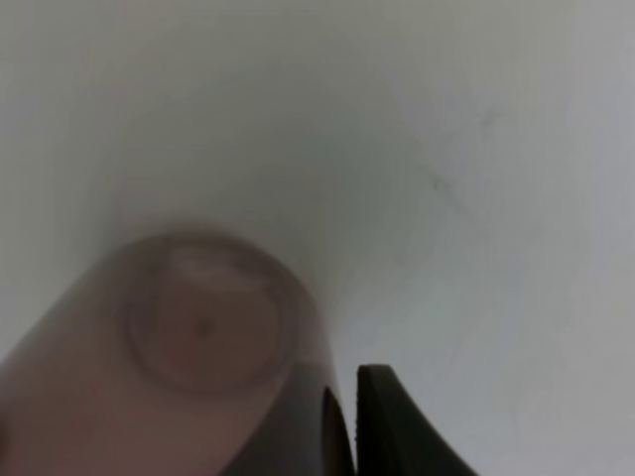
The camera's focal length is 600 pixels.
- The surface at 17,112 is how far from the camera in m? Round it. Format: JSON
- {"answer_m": 0.16}
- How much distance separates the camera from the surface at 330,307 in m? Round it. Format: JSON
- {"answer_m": 0.16}
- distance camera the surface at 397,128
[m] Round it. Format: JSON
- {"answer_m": 0.14}
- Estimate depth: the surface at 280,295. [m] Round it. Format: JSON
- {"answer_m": 0.16}
